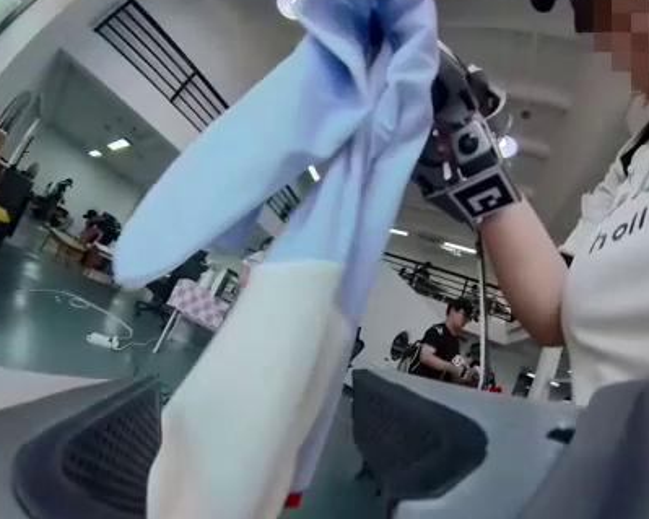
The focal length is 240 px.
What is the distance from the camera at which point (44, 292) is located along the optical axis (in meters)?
1.418

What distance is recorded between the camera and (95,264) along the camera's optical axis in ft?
8.711

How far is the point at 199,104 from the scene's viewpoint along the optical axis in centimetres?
345.0

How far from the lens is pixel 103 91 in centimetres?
208.1

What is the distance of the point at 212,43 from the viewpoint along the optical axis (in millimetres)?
3097

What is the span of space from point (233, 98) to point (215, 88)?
44.8 centimetres

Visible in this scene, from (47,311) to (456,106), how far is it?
2.660m

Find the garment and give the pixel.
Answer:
[295,171]

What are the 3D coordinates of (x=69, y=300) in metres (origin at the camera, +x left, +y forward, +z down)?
(2.557, 1.636, 0.444)

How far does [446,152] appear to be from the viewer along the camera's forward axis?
193mm

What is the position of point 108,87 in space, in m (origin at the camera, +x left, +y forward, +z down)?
(2.700, 2.008, -2.361)

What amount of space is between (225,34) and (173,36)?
43.87 inches

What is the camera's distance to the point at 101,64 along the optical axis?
178.6 centimetres

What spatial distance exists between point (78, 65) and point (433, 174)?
4.065 meters

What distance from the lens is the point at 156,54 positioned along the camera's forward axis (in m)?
2.429
